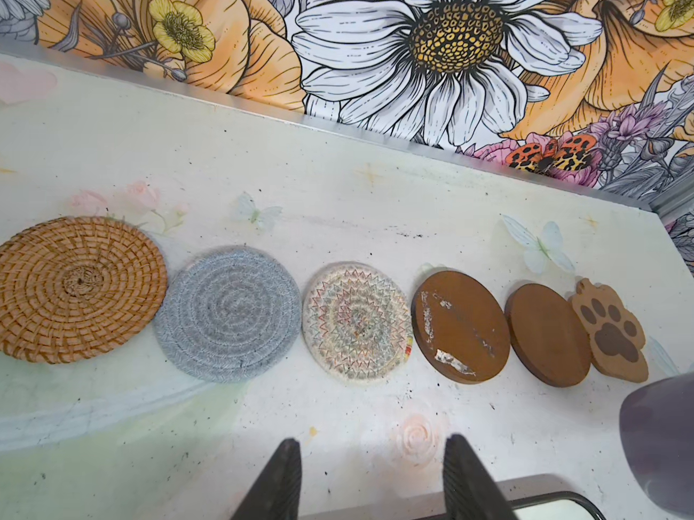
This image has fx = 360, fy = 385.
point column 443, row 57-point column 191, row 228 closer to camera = point column 191, row 228
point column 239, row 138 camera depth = 390 mm
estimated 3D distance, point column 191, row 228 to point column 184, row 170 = 62 mm
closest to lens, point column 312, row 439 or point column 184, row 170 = point column 312, row 439
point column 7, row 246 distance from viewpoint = 269 mm
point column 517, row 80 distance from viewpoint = 438 mm
